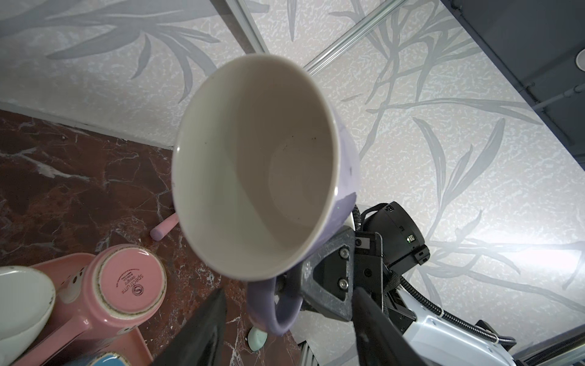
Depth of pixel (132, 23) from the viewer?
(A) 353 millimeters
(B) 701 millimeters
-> A
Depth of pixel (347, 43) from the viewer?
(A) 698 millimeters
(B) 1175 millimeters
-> A
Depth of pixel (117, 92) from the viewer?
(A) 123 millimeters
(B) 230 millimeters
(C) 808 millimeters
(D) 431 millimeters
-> D
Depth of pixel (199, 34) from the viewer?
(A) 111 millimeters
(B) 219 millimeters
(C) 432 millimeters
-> C
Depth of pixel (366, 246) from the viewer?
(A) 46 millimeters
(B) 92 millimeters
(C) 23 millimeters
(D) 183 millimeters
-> D
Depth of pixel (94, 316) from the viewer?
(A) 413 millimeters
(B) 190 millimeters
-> B
